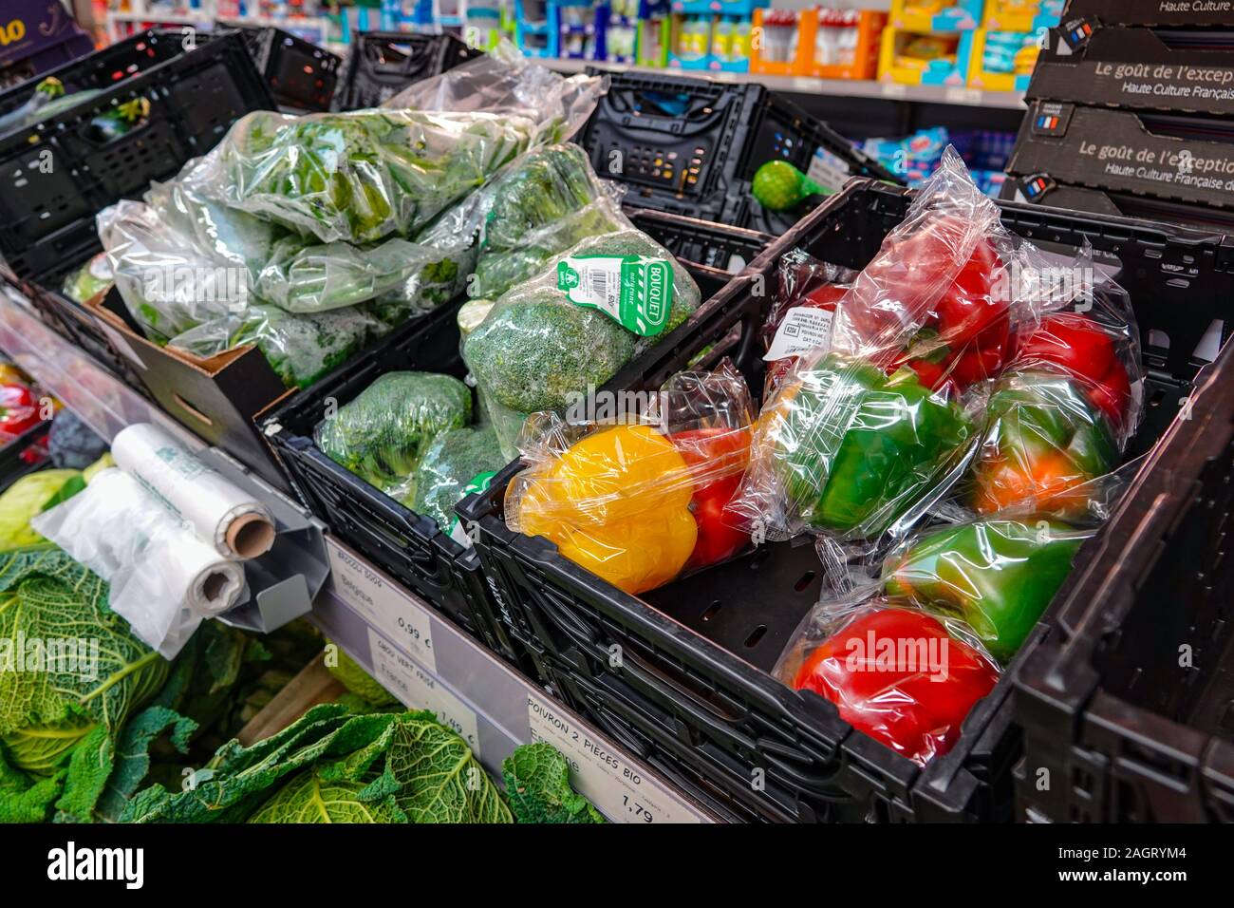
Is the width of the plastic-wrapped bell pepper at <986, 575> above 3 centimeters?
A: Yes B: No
A

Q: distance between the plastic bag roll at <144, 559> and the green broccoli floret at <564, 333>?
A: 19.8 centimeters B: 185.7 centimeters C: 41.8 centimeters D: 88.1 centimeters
C

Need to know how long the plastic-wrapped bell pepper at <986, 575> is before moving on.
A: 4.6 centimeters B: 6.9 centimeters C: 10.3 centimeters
C

